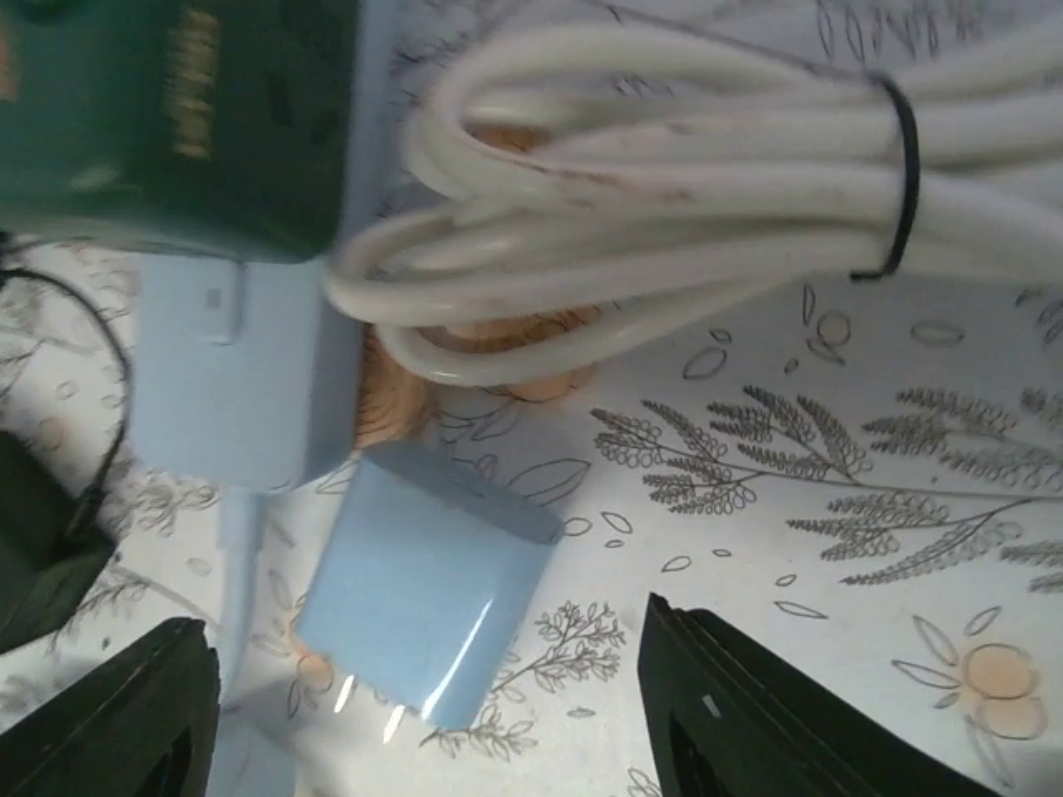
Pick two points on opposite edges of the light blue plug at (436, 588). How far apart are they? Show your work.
True size ≈ 4.0 cm
Edge pixels: (330, 537), (518, 628)
Size in pixels = √((518 − 330)² + (628 − 537)²) = 209 px
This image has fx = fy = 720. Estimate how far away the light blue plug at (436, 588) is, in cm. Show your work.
Depth = focal length × true size / size in pixels = 720 × 4.0 / 209 = 13.8 cm
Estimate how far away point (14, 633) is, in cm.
17.7
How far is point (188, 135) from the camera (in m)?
0.087
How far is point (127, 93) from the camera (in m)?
0.081
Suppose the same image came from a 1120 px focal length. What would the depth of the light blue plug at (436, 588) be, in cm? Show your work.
Depth = focal length × true size / size in pixels = 1120 × 4.0 / 209 = 21.4 cm
